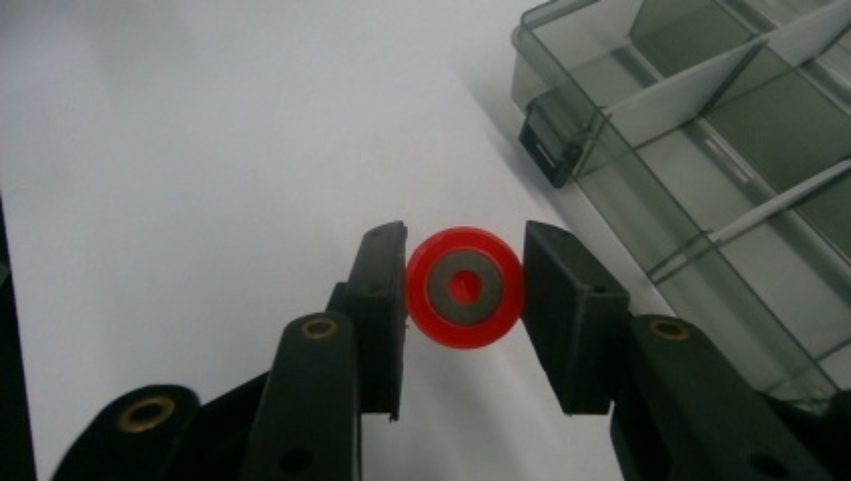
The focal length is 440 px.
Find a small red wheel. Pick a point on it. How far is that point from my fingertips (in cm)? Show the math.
Where the fingertips would meet: pixel (459, 265), depth ≈ 11.2 cm
Small red wheel: pixel (464, 271), depth ≈ 8.9 cm
Forward = object depth − fingertip depth = 8.9 − 11.2 = -2.3 cm
Right of the fingertips ≈ -0.1 cm
Down from the fingertips ≈ 0.0 cm
Straight-line distance = √(forward² + right² + down²) = √((-2.3)² + (-0.1)² + 0.0²) = 2.3 cm
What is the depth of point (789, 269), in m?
0.153
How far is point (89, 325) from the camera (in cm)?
16.2
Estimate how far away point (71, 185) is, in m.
0.185
